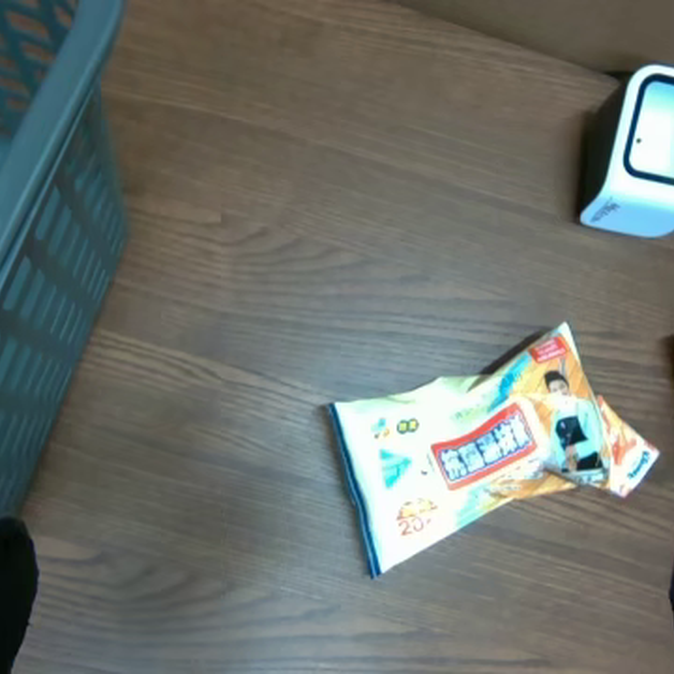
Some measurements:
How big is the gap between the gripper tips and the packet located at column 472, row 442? 39.2 cm
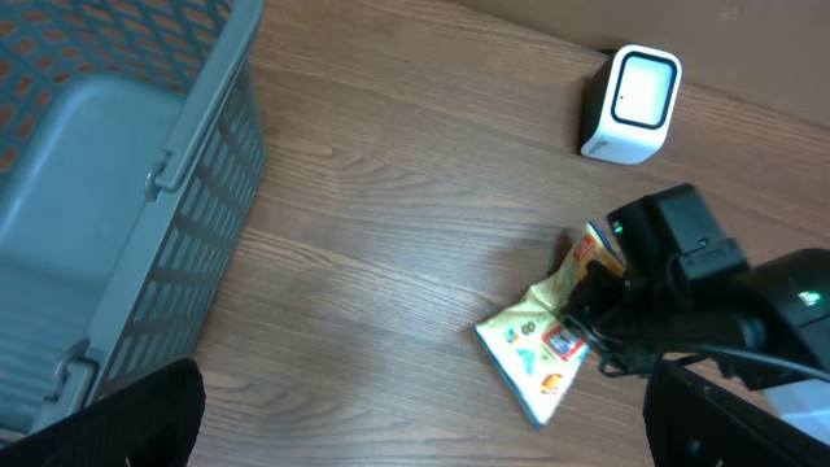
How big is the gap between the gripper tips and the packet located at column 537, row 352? 41.4 cm
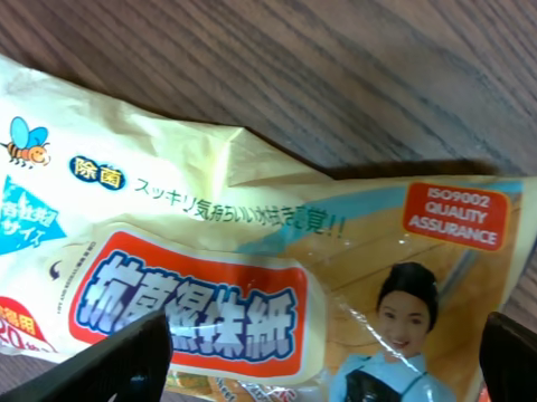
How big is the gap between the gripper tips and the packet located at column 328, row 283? 1.8 cm
